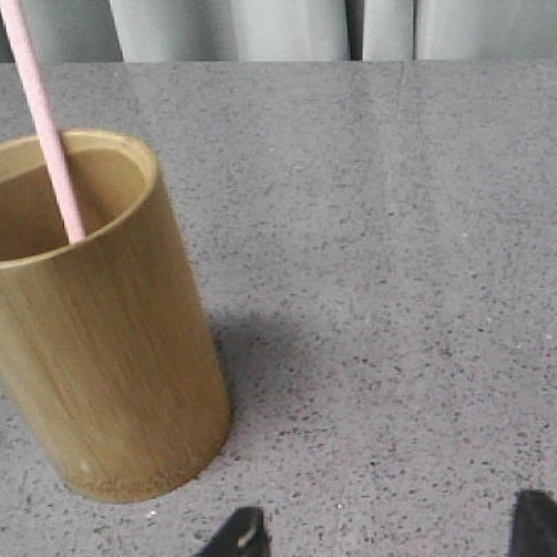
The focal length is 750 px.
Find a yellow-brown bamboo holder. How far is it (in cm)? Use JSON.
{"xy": [91, 329], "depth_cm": 24.8}
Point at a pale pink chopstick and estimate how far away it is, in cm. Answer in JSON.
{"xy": [40, 118], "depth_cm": 27.0}
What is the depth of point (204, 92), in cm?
58.0
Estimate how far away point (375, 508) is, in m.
0.309
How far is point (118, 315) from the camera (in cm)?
25.0
